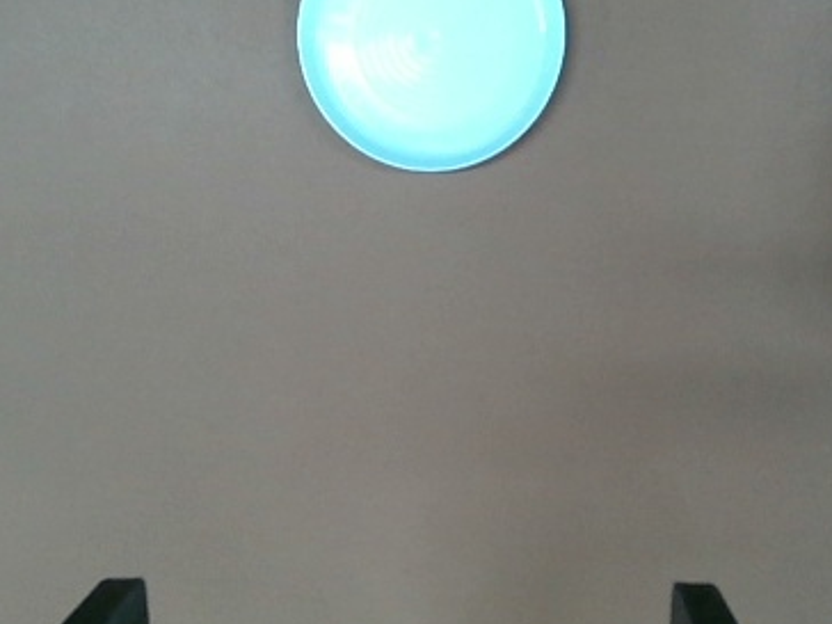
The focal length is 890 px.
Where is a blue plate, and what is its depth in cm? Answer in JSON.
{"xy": [428, 30], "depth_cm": 62.3}
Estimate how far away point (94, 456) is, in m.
0.70
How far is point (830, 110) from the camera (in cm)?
62.7
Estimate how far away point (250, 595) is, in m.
0.72
